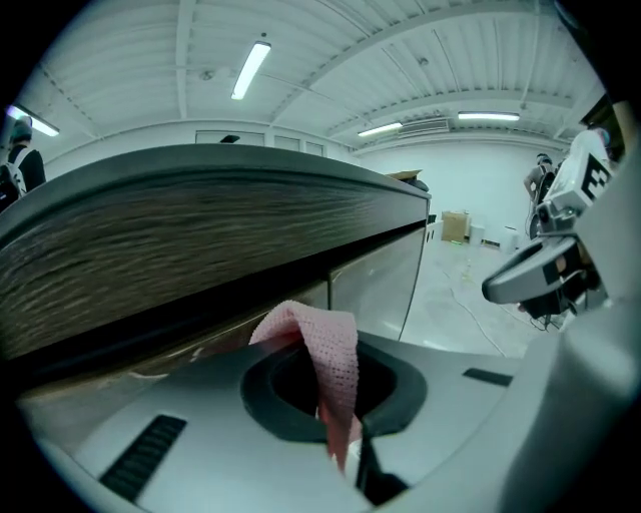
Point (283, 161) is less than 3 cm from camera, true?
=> no
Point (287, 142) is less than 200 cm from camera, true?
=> no
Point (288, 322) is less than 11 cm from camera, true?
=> yes
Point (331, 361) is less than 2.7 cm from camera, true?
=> no
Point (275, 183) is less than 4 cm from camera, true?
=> no
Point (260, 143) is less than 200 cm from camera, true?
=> no
